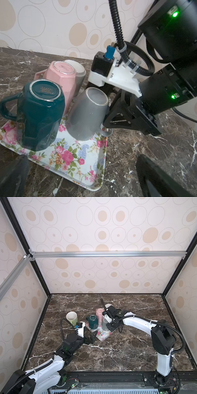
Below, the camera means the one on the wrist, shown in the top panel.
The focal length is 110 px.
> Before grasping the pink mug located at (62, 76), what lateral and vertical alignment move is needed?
3.7 cm to the left, 2.5 cm up
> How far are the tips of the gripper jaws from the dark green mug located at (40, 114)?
9.3 cm
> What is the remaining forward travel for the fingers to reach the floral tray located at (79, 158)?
9.5 cm
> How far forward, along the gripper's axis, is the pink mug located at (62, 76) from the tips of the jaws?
15.4 cm
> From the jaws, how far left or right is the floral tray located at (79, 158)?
0.3 cm to the left
